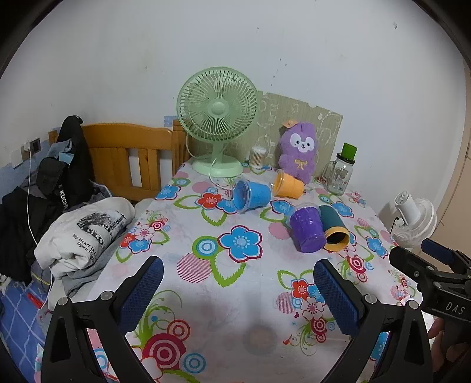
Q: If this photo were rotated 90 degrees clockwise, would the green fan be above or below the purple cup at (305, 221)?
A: above
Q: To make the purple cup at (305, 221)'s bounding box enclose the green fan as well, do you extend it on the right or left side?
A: left
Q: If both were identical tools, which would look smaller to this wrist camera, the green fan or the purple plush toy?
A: the purple plush toy
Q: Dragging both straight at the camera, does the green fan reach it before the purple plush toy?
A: yes
